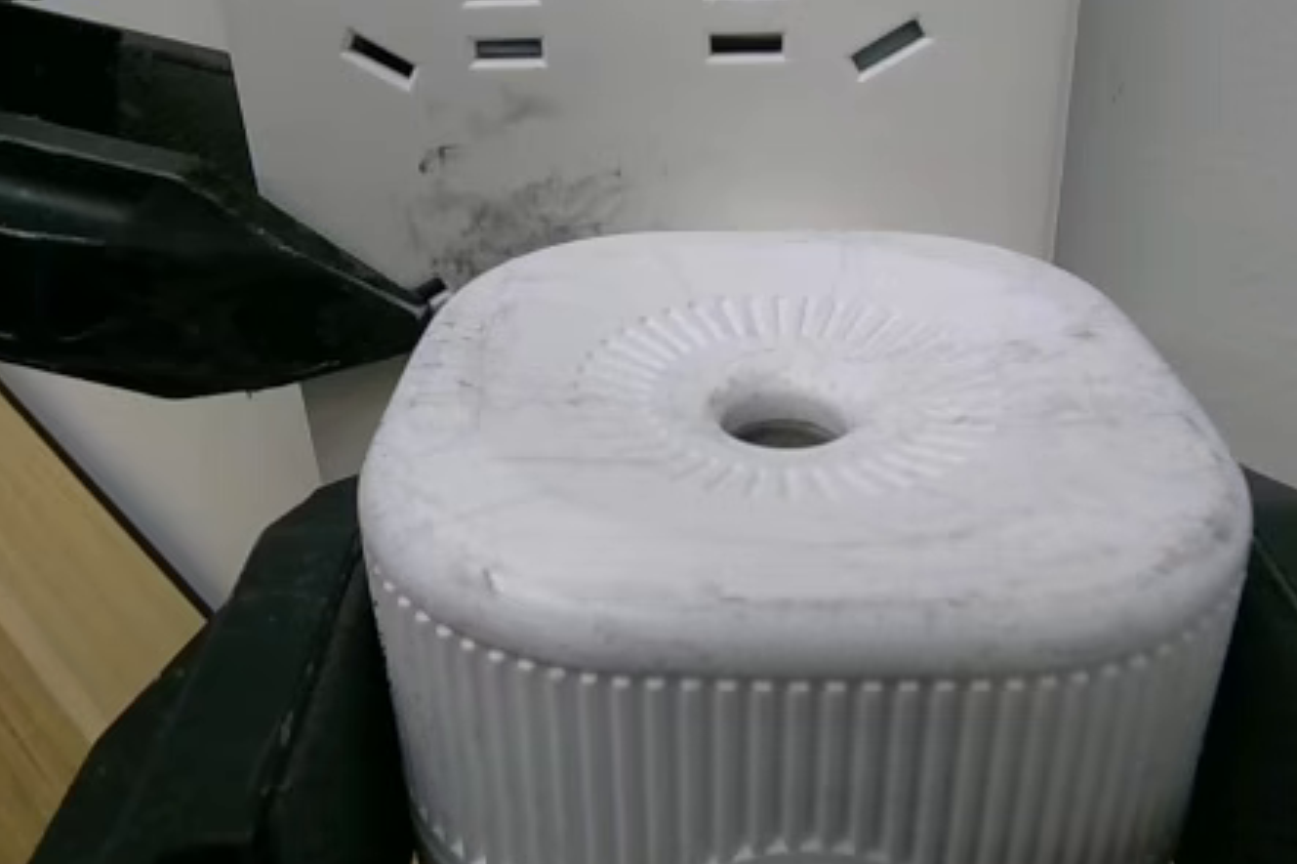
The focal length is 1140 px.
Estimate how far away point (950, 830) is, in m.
0.063
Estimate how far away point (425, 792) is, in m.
0.072
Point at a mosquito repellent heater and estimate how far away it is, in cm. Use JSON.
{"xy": [797, 596], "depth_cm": 6.0}
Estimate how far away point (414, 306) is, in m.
0.122
